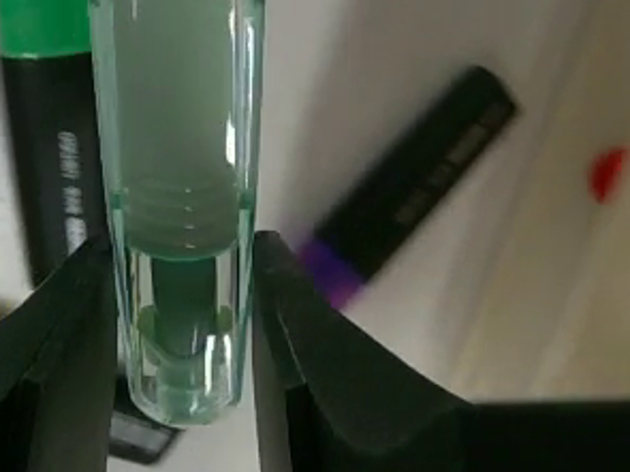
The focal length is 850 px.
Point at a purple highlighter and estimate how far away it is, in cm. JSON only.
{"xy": [421, 167], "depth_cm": 25.2}
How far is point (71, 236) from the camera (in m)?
0.22
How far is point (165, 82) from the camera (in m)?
0.13
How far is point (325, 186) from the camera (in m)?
0.26
